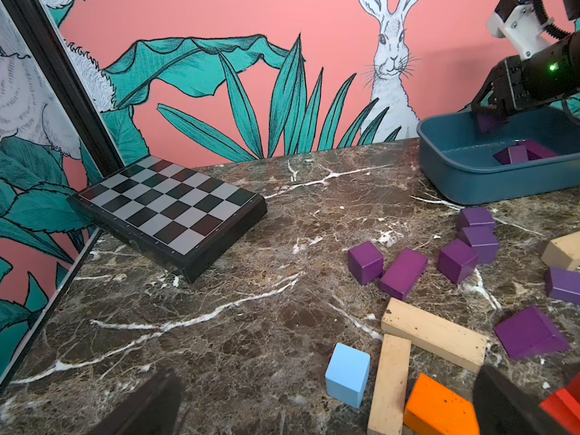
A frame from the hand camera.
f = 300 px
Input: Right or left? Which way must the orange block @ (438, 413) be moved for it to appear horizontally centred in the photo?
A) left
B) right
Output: A
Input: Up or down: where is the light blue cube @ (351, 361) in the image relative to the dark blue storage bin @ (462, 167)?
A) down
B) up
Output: A
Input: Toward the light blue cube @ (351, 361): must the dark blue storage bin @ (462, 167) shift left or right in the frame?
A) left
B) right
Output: A
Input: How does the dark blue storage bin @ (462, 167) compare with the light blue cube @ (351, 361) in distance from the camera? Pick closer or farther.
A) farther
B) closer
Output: A
